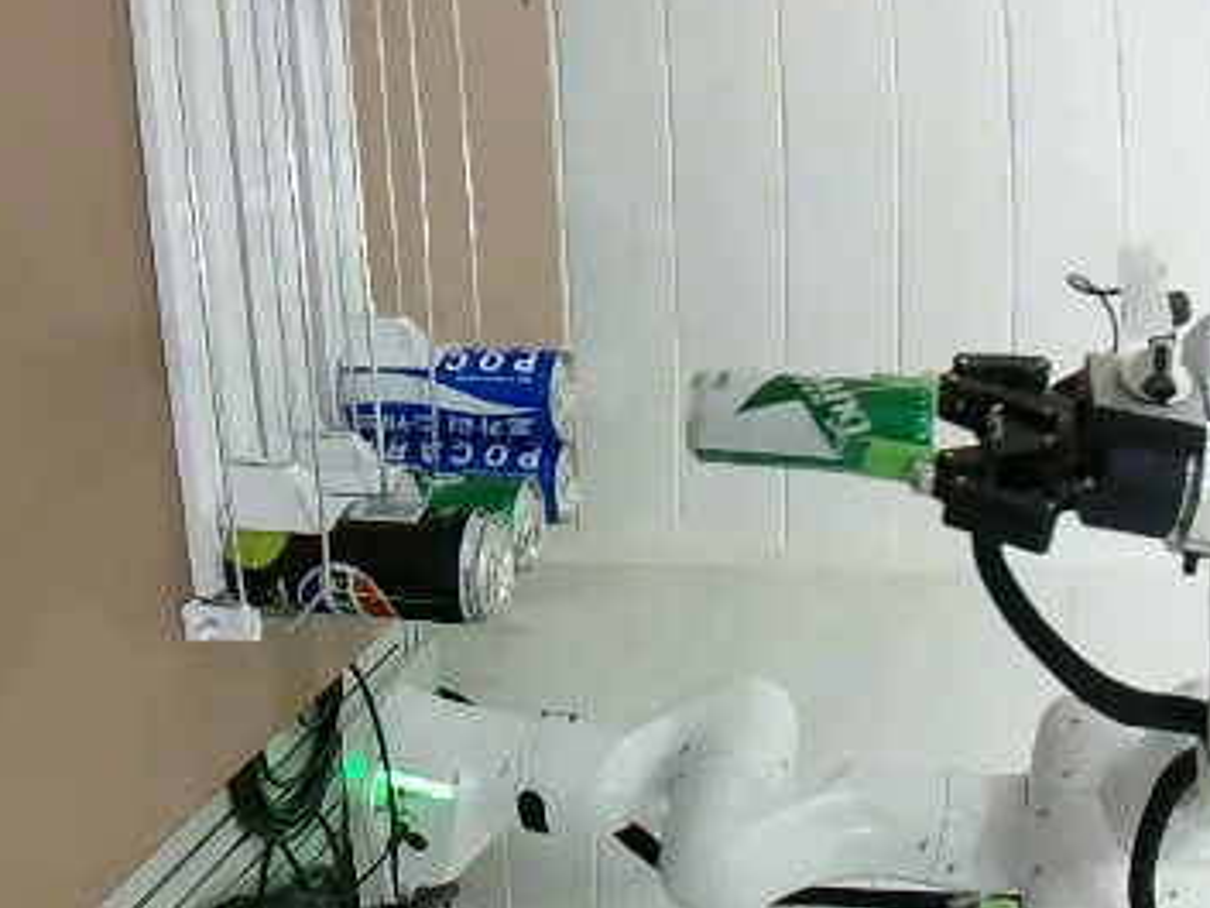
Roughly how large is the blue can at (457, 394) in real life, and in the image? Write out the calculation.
True span ≈ 13.7 cm
Edge pixels: (341, 394), (574, 394)
Span in the image = 574 - 341 = 233 px
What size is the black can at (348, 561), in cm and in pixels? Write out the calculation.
True span ≈ 13.3 cm
Edge pixels: (234, 557), (511, 567)
Span in the image = sqrt((511 - 234)^2 + (567 - 557)^2) = 277 px
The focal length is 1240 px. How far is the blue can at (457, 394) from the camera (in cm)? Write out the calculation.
Distance from the camera = focal length * true span / span in the image = 1240 * 13.7 / 233 = 72.9 cm
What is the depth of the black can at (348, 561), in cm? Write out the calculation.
Distance from the camera = focal length * true span / span in the image = 1240 * 13.3 / 277 = 59.5 cm
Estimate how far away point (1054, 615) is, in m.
1.90
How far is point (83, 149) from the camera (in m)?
0.50
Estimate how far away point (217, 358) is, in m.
0.60
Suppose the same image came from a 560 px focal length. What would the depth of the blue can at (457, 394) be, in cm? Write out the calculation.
Distance from the camera = focal length * true span / span in the image = 560 * 13.7 / 233 = 32.9 cm
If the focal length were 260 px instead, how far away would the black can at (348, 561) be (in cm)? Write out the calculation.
Distance from the camera = focal length * true span / span in the image = 260 * 13.3 / 277 = 12.5 cm
